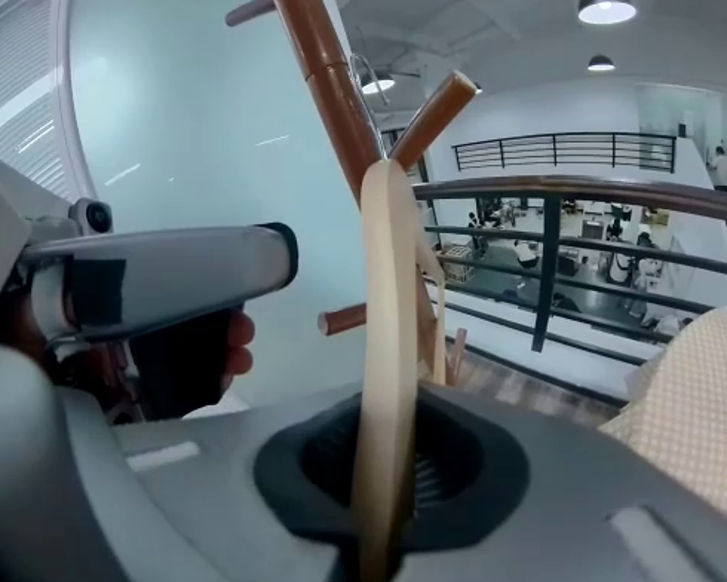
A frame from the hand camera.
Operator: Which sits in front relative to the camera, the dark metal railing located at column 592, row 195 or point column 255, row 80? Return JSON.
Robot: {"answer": "dark metal railing located at column 592, row 195"}
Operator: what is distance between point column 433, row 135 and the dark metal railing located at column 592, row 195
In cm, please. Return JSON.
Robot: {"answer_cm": 82.3}
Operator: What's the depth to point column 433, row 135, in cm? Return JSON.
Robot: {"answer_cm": 11.2}
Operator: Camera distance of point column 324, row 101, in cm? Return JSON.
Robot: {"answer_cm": 12.2}
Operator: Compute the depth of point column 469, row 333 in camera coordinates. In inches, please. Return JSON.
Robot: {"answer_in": 51.6}
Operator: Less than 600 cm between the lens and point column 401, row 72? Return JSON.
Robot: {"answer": true}
